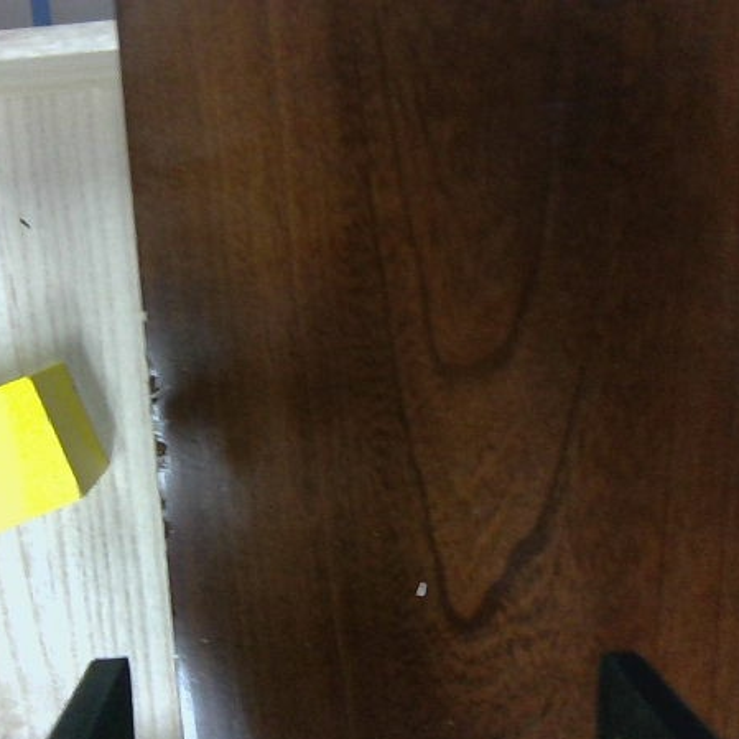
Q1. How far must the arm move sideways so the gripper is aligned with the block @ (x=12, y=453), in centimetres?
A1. Left by 11.9 cm

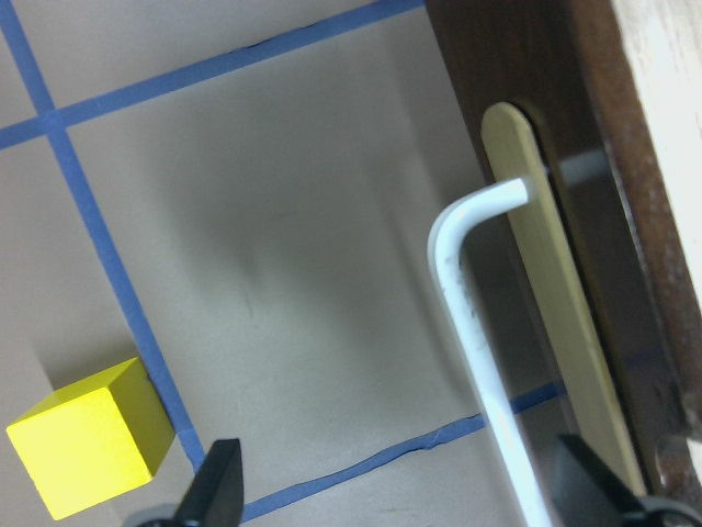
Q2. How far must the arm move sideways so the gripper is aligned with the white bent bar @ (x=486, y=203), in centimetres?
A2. Right by 2.5 cm

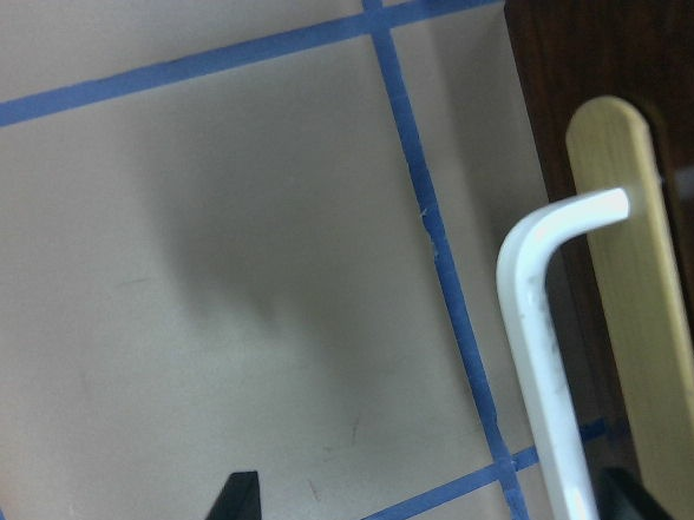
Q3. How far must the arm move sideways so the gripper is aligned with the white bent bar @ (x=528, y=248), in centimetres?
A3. Right by 3.3 cm

